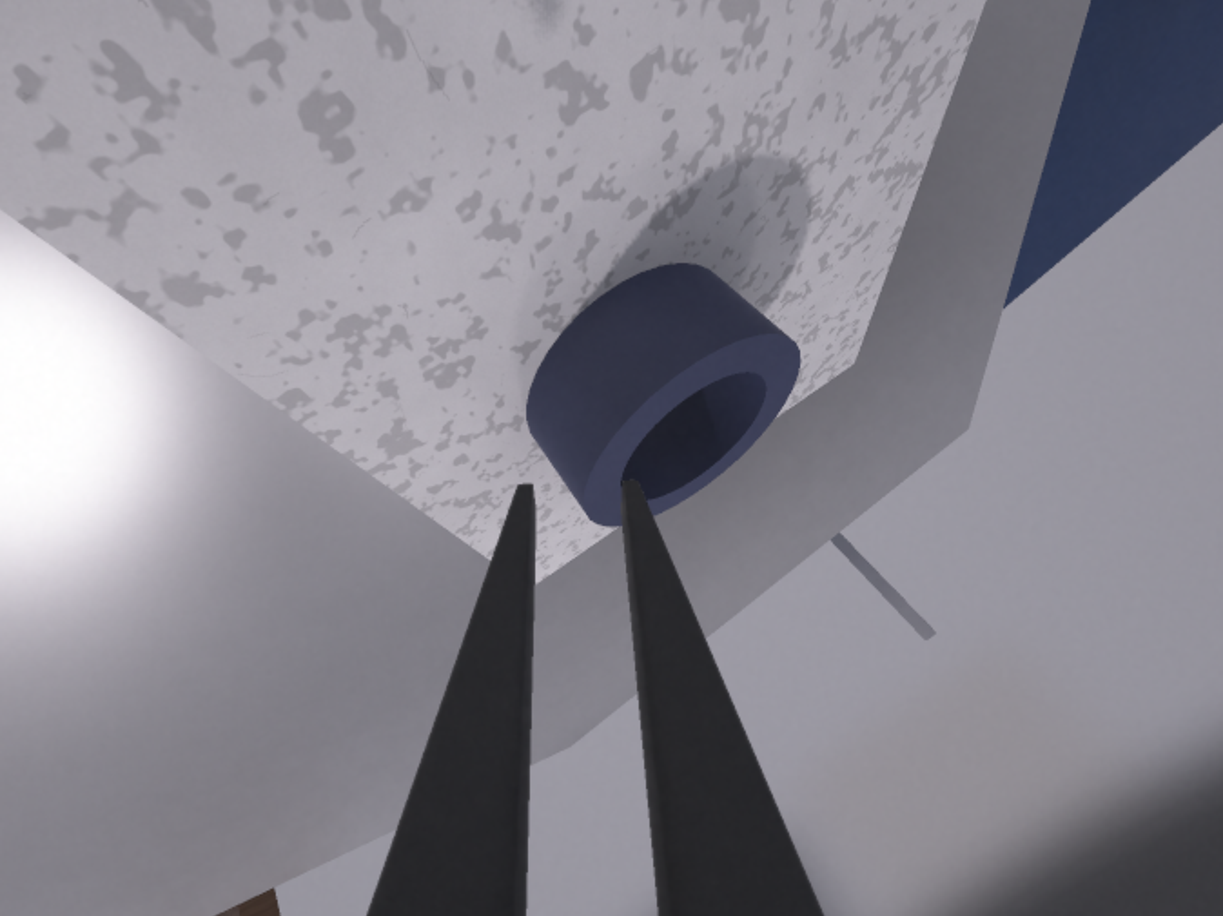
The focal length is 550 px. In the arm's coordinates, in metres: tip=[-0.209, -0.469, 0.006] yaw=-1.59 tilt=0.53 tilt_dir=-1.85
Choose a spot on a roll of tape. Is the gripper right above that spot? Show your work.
Roll of tape: pixel (650, 372)
Where the gripper would land: (428, 280)
Error right in the picture ≈ 0.057 m
Error up in the picture ≈ -0.036 m
Picture right, in the arm's axes = (cos(yaw), sin(yaw)) = (cos(-1.59), sin(-1.59)) = (-0.019, -1.000)
Picture up, in the arm's axes = (-sin(yaw), cos(yaw)) = (1.000, -0.019)
Move = error right · picture right + error up · picture up = 0.057 · (-0.019, -1.000) + (-0.036) · (1.000, -0.019) = (-0.037, -0.056) m
Goal = tip + move = (-0.209, -0.469) + (-0.037, -0.056) = (-0.246, -0.525) m
Distance to move = √((-0.037)² + (-0.056)²) = 0.067 m
Lined up (within 0.02 m)? 0.067 ≥ 0.02, so no
